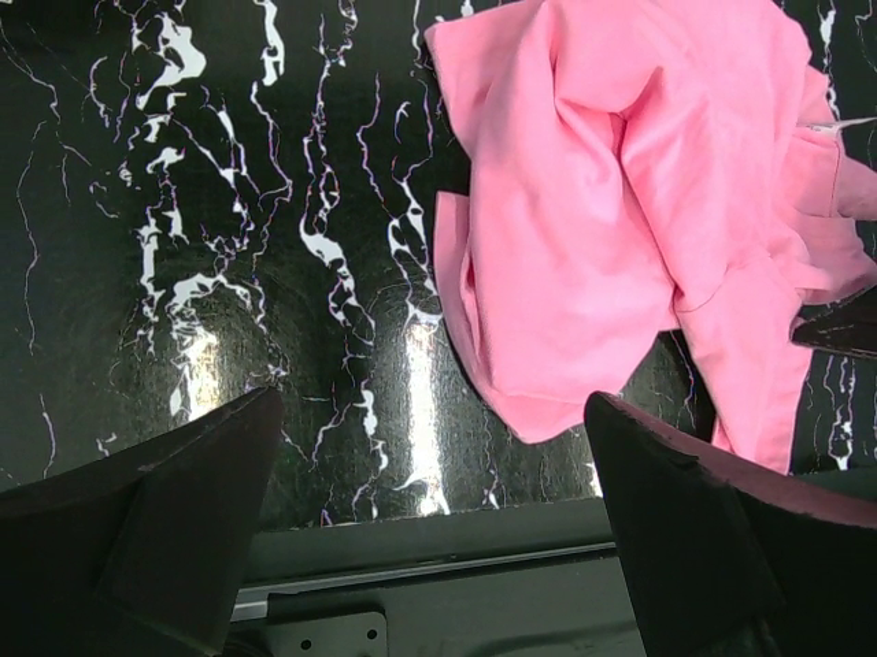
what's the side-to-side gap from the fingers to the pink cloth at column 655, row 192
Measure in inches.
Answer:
5.6 inches right
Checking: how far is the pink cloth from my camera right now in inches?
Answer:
approx. 13.9 inches
